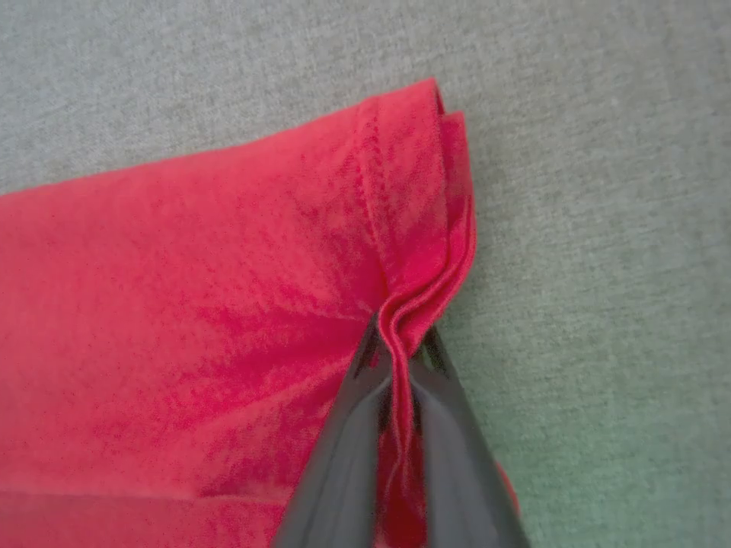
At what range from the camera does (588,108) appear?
84mm

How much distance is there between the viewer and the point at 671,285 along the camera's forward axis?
0.079m

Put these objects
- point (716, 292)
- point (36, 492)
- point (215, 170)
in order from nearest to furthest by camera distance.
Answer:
1. point (716, 292)
2. point (215, 170)
3. point (36, 492)

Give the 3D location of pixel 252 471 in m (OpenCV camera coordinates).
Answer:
(-0.029, 0.051, 0.100)

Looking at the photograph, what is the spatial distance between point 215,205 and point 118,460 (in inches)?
3.22

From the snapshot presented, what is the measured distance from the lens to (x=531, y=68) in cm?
8.8

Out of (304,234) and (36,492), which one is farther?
(36,492)

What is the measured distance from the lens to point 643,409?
0.266 ft

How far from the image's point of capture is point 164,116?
0.388ft

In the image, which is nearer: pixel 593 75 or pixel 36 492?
pixel 593 75

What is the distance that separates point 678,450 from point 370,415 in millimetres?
75

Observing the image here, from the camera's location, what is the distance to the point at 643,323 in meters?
0.081

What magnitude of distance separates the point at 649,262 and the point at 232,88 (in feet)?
0.396

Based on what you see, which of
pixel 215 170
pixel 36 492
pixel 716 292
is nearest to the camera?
pixel 716 292

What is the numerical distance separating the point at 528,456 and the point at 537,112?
0.279 feet

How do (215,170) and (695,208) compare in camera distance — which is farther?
(215,170)

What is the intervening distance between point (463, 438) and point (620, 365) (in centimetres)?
4.8

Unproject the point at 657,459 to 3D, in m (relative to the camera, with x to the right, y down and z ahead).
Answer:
(0.069, 0.044, 0.081)

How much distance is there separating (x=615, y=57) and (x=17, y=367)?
0.191 m

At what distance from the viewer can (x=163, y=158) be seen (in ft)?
0.386

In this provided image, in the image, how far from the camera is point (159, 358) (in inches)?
4.29

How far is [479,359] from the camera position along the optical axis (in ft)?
0.301

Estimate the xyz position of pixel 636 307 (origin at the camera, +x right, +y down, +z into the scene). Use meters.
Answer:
(0.063, 0.008, 0.081)
